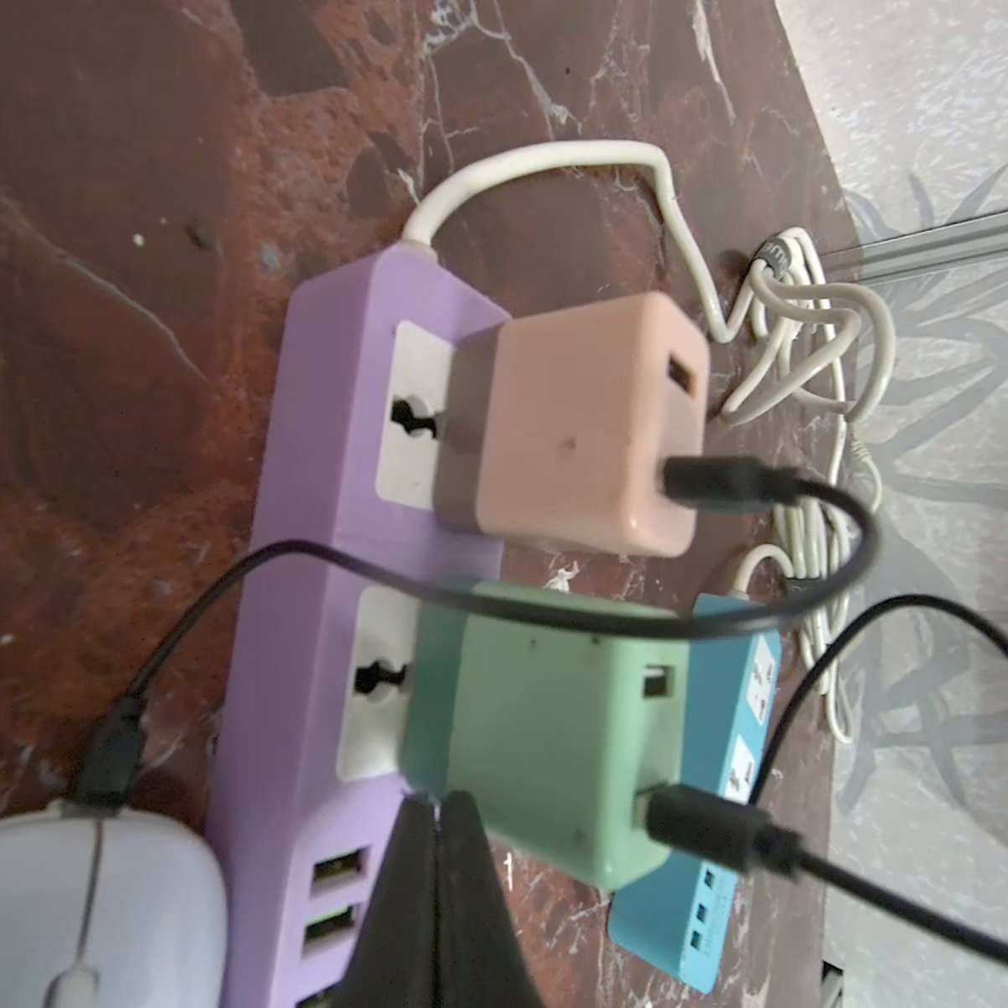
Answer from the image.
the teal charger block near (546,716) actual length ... 4.9 centimeters.
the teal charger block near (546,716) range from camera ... 9.2 centimeters.
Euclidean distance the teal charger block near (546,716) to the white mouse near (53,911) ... 7.8 centimeters.
